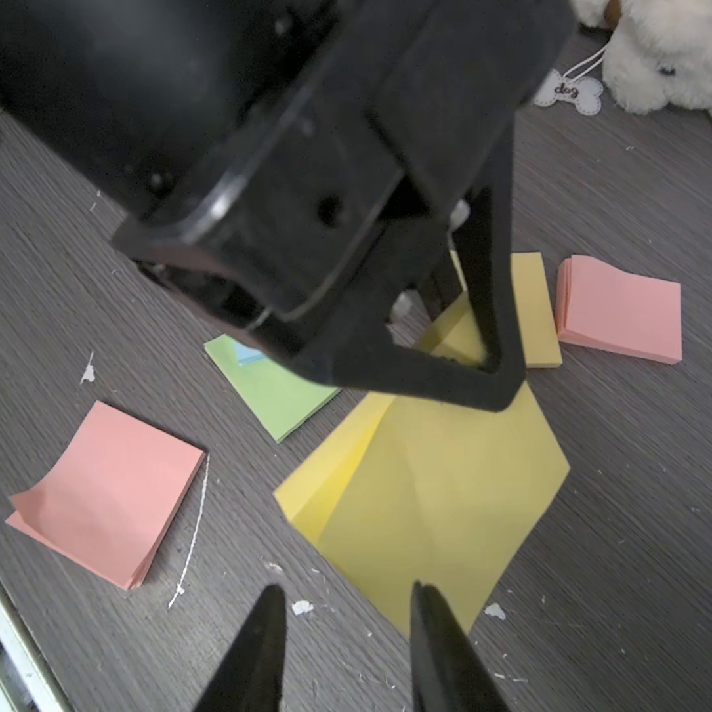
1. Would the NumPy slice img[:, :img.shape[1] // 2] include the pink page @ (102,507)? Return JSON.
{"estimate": "yes"}
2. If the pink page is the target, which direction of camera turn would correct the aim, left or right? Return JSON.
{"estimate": "left"}
